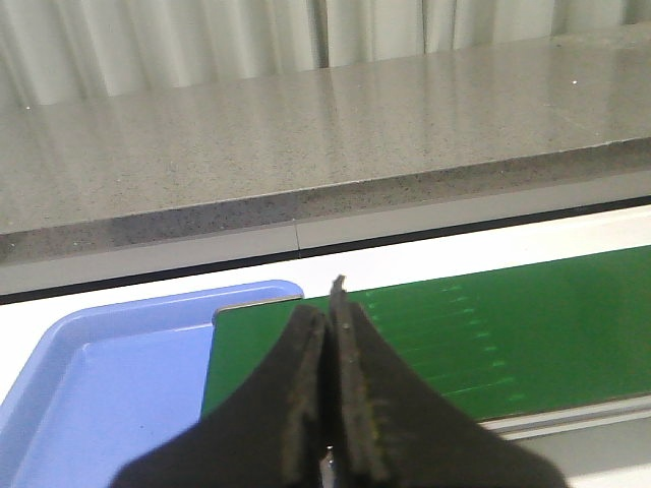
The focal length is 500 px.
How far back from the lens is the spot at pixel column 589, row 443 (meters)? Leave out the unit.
0.339

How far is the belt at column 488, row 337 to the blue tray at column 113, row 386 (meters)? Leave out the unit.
0.332

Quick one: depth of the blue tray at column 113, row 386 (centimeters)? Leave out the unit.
45.9

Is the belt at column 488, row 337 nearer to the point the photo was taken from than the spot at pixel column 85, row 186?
yep

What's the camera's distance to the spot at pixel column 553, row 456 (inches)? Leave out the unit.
13.5

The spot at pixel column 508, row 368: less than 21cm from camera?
nope

